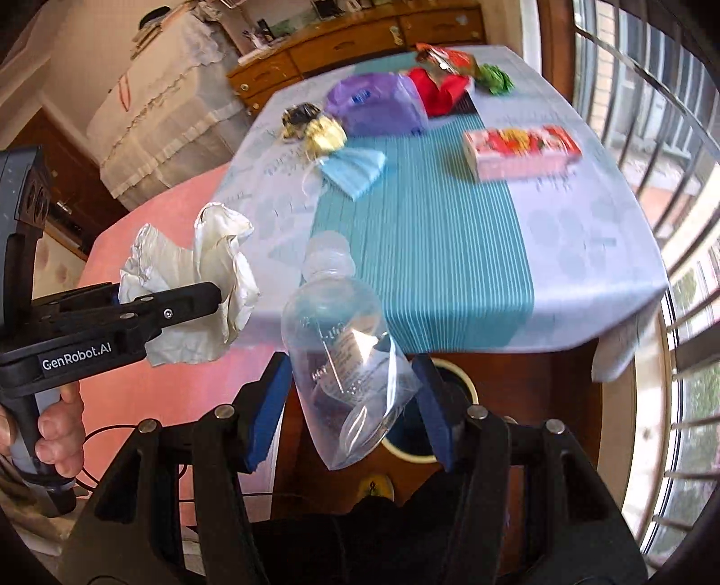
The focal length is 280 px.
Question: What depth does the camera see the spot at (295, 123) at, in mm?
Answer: 408

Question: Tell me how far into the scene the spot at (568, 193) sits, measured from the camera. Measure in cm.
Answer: 21.4

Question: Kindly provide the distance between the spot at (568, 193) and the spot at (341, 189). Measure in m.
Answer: 0.264

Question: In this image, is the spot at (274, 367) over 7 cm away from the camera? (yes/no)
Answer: yes

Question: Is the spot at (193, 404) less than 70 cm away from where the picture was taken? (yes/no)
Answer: yes

